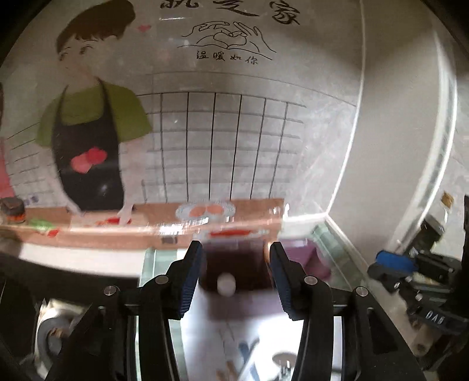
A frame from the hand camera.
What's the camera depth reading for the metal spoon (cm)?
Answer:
19.1 cm
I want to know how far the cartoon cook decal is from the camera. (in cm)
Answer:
21.1 cm
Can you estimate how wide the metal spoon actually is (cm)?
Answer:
2.3 cm
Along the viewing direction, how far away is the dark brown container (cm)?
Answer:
24.5 cm
